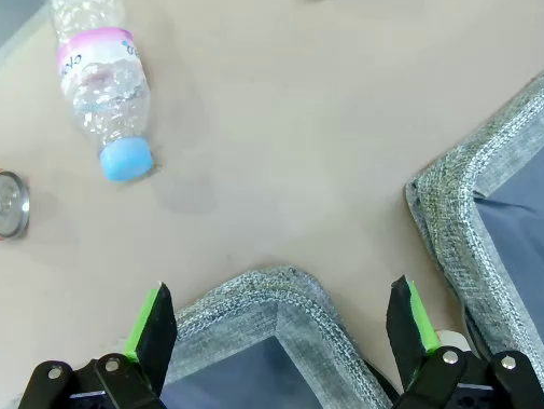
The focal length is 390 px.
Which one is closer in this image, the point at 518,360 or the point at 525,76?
the point at 518,360

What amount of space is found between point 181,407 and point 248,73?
0.23m

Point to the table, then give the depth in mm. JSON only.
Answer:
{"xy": [264, 121], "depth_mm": 248}

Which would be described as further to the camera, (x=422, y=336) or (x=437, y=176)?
(x=437, y=176)

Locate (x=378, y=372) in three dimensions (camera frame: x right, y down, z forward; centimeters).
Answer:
(6.8, 10.6, 22.5)

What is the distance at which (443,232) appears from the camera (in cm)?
17.4

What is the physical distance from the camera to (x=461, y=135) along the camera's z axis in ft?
0.76

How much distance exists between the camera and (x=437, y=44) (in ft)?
0.78

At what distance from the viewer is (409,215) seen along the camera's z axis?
0.761 feet

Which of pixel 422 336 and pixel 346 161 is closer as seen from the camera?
pixel 422 336

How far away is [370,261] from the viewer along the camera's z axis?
0.763ft

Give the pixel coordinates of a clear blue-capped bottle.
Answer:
[103,89]

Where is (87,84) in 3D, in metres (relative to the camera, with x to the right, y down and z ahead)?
(-0.113, -0.073, 0.215)

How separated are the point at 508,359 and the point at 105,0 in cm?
30.2

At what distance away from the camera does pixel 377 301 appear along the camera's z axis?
0.755 ft

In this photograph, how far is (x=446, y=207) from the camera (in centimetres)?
16.1

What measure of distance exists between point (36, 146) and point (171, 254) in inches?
5.78

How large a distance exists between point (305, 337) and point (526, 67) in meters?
0.24

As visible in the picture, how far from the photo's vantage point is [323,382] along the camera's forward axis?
223 millimetres
